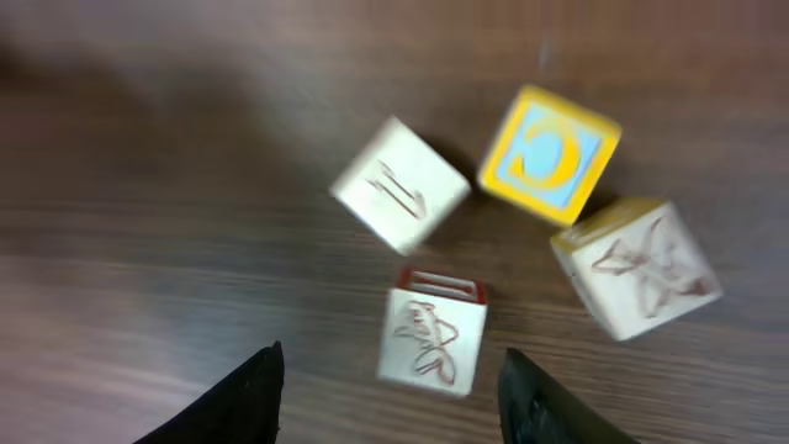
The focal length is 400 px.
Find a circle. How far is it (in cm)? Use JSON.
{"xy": [549, 154], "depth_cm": 11.2}
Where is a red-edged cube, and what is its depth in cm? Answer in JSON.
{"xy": [430, 333], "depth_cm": 12.4}
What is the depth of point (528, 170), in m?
0.11
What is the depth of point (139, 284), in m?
0.17
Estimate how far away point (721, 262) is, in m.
0.14
